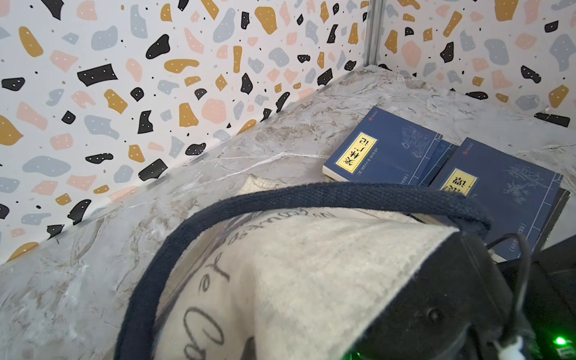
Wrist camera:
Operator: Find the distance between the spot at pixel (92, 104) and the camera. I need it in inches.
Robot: ~17.6 in
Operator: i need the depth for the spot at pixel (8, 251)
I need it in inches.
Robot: ~17.6 in
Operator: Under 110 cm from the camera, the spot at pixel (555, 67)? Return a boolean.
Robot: True
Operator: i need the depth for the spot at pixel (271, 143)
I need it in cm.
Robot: ~60.6 cm
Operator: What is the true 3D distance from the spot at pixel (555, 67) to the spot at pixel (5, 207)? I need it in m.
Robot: ~1.007 m
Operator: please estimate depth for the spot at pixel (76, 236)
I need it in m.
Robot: ~0.459 m
